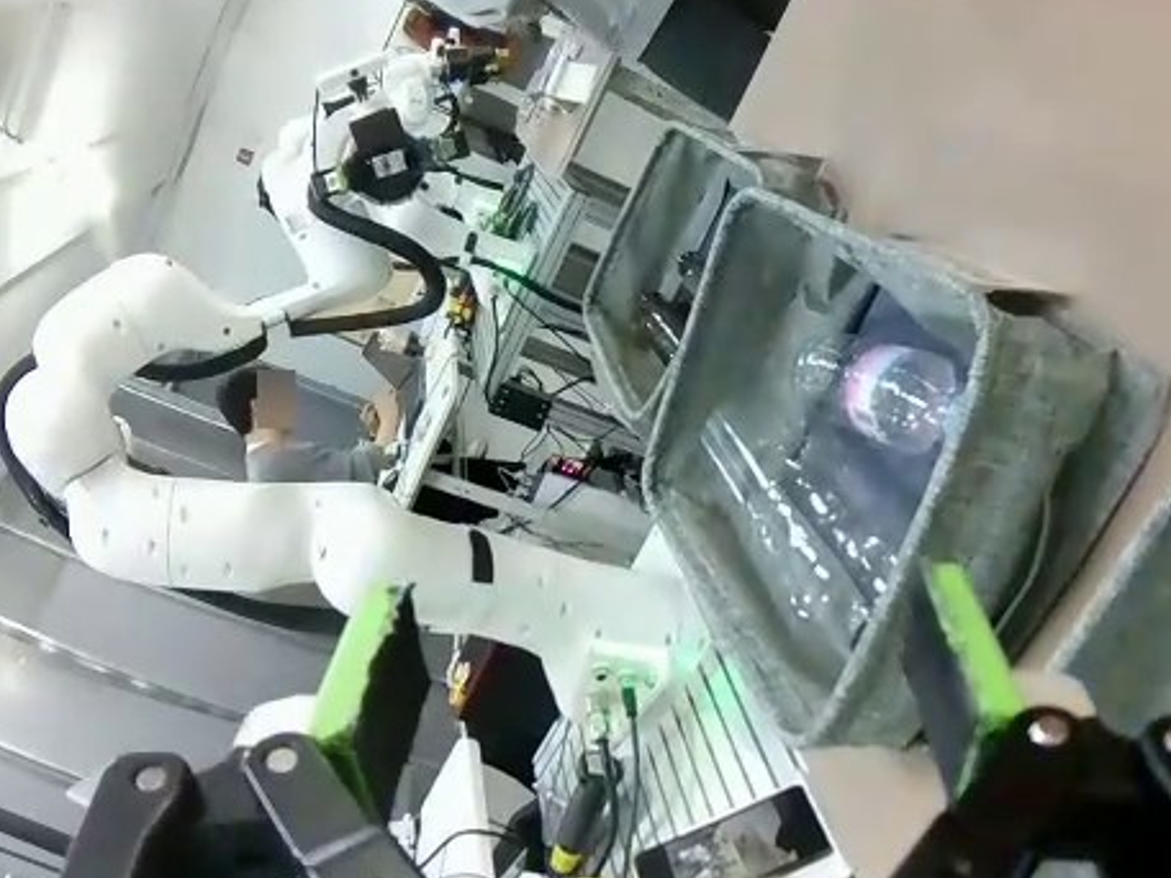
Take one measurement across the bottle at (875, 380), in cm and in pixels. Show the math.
True span: about 5.4 cm
Endpoints: (859, 428), (887, 346)
Span in the image = sqrt((887 - 859)^2 + (428 - 346)^2) = 87 px
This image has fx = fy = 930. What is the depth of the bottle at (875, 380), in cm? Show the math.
Distance from the camera = focal length * true span / span in the image = 930 * 5.4 / 87 = 57.7 cm
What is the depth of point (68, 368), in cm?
70.2
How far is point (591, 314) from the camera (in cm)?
94.3
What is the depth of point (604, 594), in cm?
94.2
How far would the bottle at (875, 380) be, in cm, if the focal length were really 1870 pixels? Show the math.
Distance from the camera = focal length * true span / span in the image = 1870 * 5.4 / 87 = 116.1 cm
